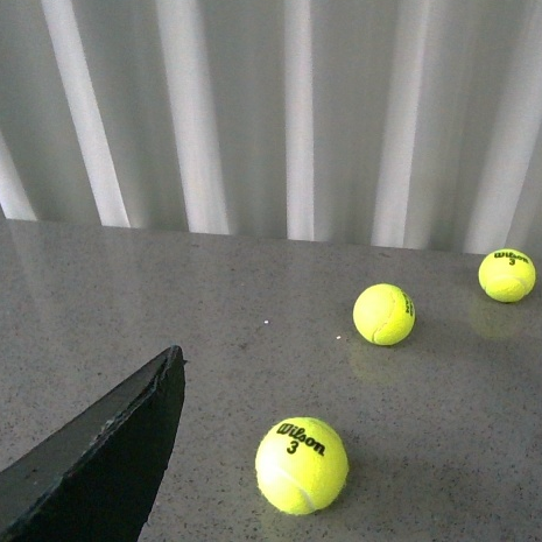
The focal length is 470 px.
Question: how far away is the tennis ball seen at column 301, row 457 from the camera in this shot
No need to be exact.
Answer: 33 cm.

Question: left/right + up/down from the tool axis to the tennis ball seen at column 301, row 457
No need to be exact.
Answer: 3 cm left and 21 cm down.

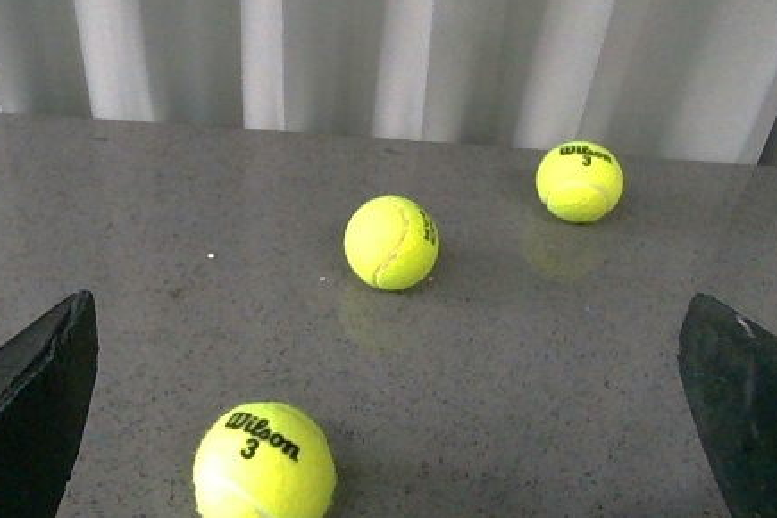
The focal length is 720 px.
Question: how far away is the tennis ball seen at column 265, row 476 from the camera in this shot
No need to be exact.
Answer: 32 cm.

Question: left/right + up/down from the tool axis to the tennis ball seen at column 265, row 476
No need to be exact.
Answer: 3 cm left and 21 cm down.

